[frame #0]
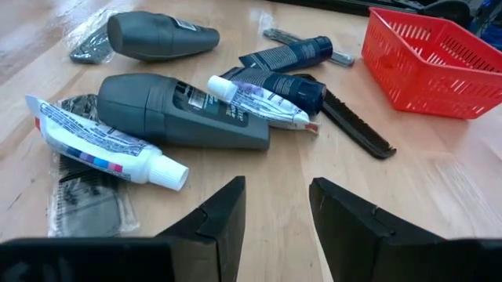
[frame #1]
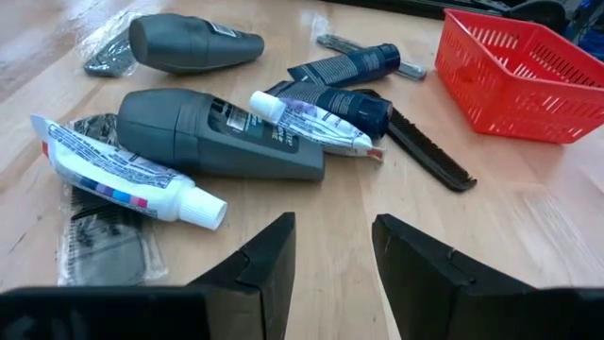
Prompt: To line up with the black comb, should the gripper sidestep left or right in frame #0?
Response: right

